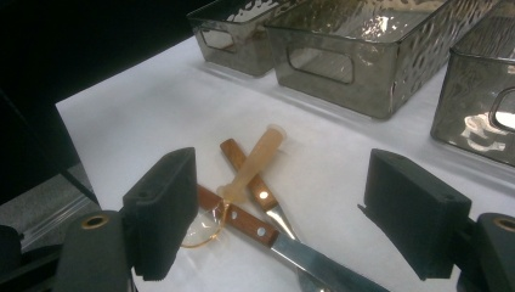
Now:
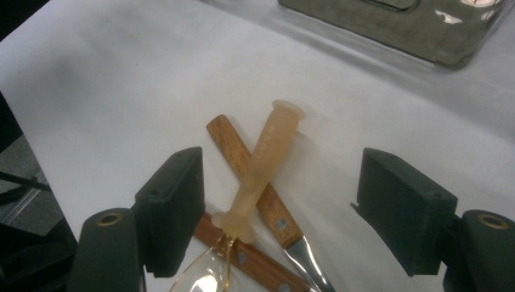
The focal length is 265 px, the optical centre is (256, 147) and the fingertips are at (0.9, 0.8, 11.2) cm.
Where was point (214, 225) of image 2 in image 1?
[215, 194]
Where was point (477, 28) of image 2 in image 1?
[389, 95]
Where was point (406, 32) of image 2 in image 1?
[352, 98]
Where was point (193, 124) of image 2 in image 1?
[210, 146]
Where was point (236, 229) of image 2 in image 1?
[231, 196]
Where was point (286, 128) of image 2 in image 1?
[273, 139]
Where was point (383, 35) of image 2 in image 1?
[339, 101]
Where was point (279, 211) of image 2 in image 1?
[264, 187]
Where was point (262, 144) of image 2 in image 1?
[257, 147]
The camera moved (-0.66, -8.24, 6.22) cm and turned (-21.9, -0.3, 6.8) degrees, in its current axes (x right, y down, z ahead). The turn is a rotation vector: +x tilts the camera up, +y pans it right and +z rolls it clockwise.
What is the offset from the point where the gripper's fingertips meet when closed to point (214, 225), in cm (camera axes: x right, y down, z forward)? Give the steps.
Match in image 1: (215, 194)
Lens distortion: small
With the camera's turn undone = (215, 194) rotated by (21.9, 0.3, -6.8) degrees = (216, 96)
Shift in y = 96 - 225 = -129 px
Pixels from centre = 96 - 147 = -51 px
Depth = (focal length · move down - pixels from centre · move ahead) / shift = (265 · (-8.24) - (-51) · 6.22) / (-129) = (-2183.6 - (-317.22)) / (-129) = -1866.38 / (-129) = 14.5 cm
Right of the camera = (x - centre x) · depth / focal length = (214 - 256) · 14.5 / 265 = -2.3 cm
Down from the camera = (y - centre y) · depth / focal length = (225 - 147) · 14.5 / 265 = 4.3 cm
From the fingertips = (right, down, depth) - fingertips = (-2.3, 4.3, 14.5) - (0.9, 0.8, 11.2) = (-3.2, 3.5, 3.3) cm
Between the fingers? no
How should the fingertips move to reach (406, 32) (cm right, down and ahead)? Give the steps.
Match in image 1: (352, 98)
Lens distortion: small
With the camera's turn undone = (352, 98) rotated by (21.9, 0.3, -6.8) degrees = (356, -35)
Shift in y = -35 - 32 = -67 px
Pixels from centre = -35 - 147 = -182 px
Depth = (focal length · move down - pixels from centre · move ahead) / shift = (265 · (-8.24) - (-182) · 6.22) / (-67) = (-2183.6 - (-1132.04)) / (-67) = -1051.56 / (-67) = 15.7 cm
Right of the camera = (x - centre x) · depth / focal length = (406 - 256) · 15.7 / 265 = 8.9 cm
Down from the camera = (y - centre y) · depth / focal length = (32 - 147) · 15.7 / 265 = -6.8 cm
From the fingertips = (right, down, depth) - fingertips = (8.9, -6.8, 15.7) - (0.9, 0.8, 11.2) = (8.0, -7.6, 4.5) cm
Between the fingers? no
